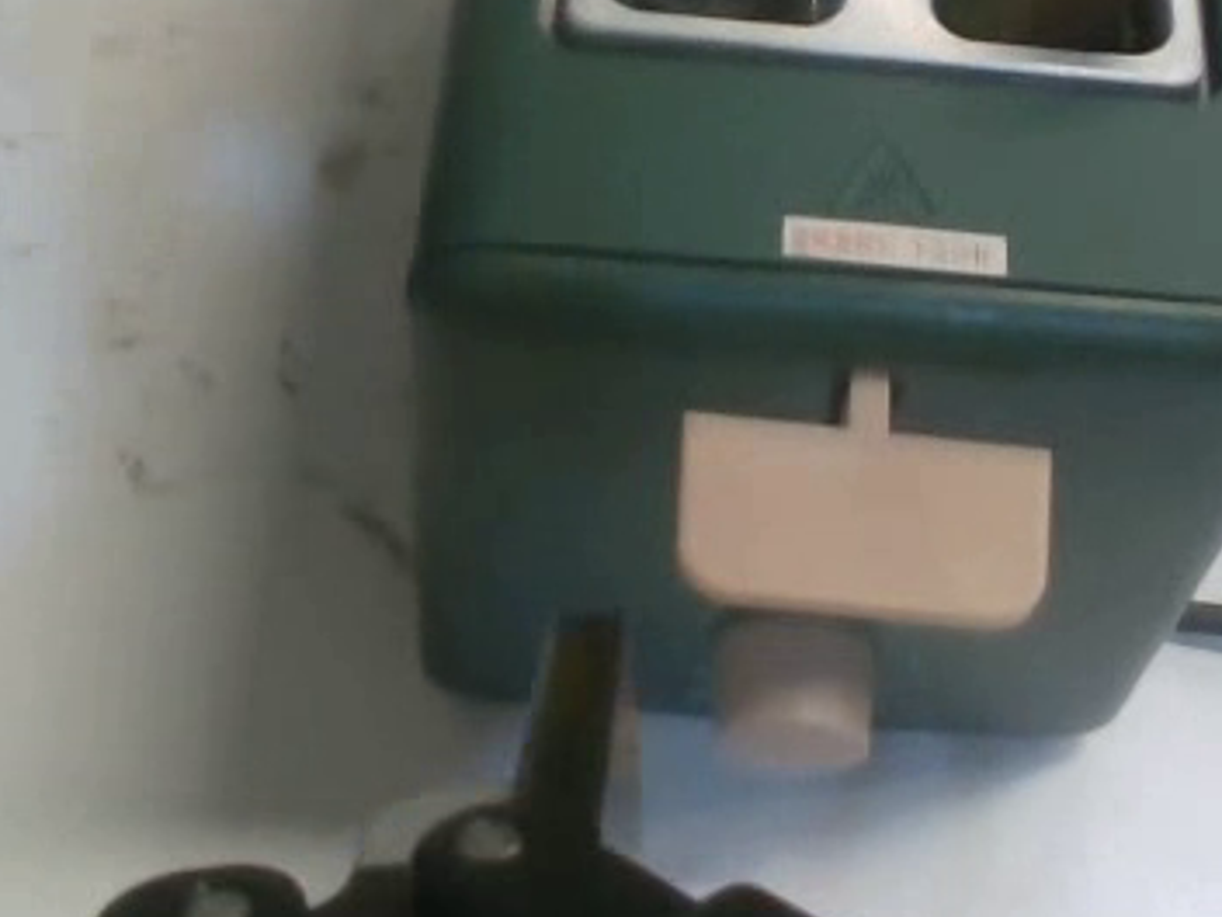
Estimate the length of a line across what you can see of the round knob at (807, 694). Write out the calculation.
Actual span ~ 2.4 cm
Endpoints: (716, 694), (873, 694)
Span in pixels = 873 - 716 = 157 px
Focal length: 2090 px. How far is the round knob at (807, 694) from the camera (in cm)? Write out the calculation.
Distance from the camera = focal length * actual span / span in pixels = 2090 * 2.4 / 157 = 31.9 cm
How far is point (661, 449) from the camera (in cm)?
30.8
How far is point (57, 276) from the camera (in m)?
0.446
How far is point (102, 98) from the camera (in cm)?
47.1
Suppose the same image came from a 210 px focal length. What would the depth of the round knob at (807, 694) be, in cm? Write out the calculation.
Distance from the camera = focal length * actual span / span in pixels = 210 * 2.4 / 157 = 3.2 cm
